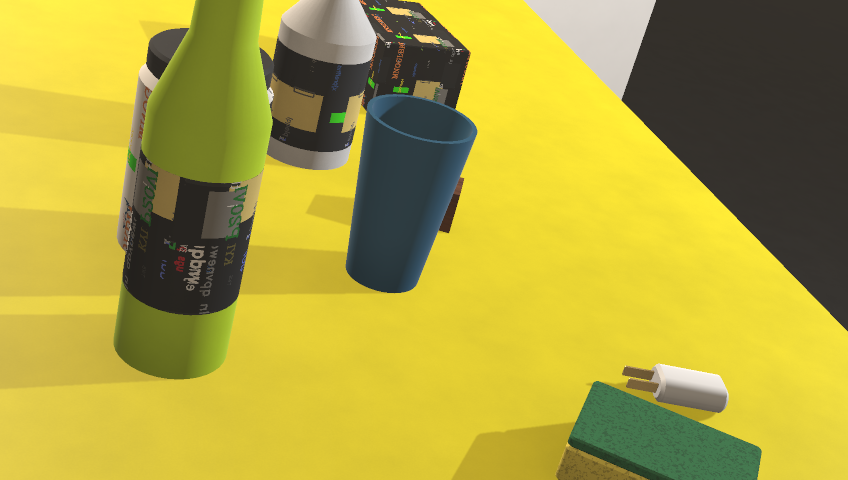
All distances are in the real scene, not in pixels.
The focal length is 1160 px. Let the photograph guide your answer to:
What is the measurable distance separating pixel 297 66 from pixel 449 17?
0.49m

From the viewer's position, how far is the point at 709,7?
4.54 metres

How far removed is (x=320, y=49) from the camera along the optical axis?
807 mm

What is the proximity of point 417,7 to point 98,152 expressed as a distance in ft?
1.21

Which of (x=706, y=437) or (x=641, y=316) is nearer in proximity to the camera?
(x=706, y=437)

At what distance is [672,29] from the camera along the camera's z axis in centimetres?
409.9

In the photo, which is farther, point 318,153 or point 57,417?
point 318,153

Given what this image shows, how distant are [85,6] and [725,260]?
596 millimetres

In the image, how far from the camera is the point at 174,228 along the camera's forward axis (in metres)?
0.55

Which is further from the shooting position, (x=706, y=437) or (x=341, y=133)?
(x=341, y=133)

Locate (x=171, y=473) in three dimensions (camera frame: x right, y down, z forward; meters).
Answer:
(-0.116, 0.108, 0.533)

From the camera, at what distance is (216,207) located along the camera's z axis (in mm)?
551

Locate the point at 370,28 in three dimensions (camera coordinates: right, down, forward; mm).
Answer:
(-38, -152, 832)

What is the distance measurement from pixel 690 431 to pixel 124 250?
0.34 m

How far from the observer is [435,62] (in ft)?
3.18

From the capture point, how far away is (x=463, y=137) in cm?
71.0

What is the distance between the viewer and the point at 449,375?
659 mm
